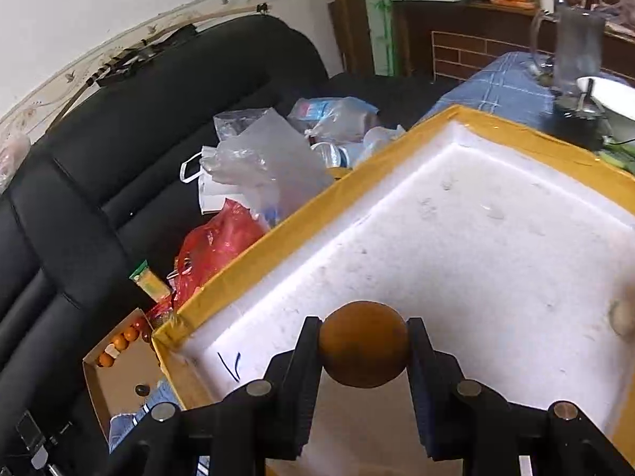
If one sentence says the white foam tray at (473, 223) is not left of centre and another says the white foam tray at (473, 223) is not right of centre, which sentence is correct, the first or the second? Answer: the first
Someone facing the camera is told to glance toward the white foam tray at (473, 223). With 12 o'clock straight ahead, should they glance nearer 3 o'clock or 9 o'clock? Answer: 9 o'clock
